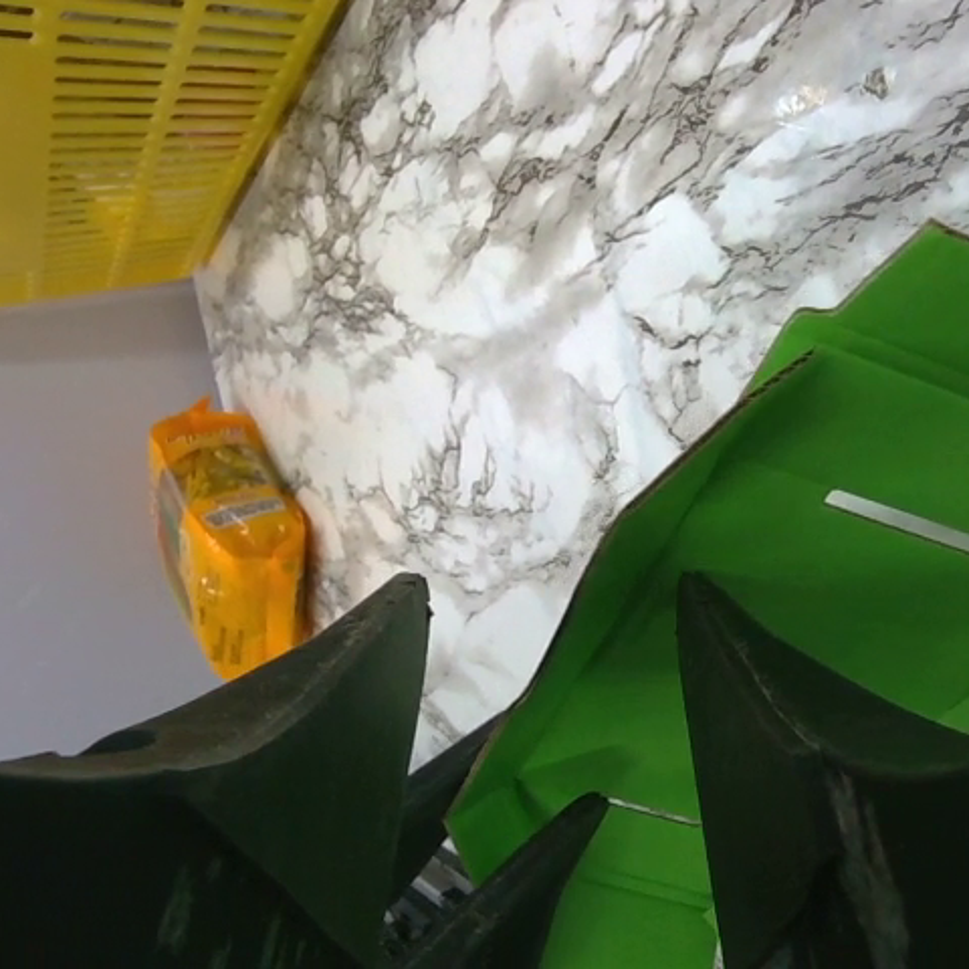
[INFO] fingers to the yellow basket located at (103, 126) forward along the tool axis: 0.29 meters
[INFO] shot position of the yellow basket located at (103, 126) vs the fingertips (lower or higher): higher
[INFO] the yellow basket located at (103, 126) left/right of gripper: left
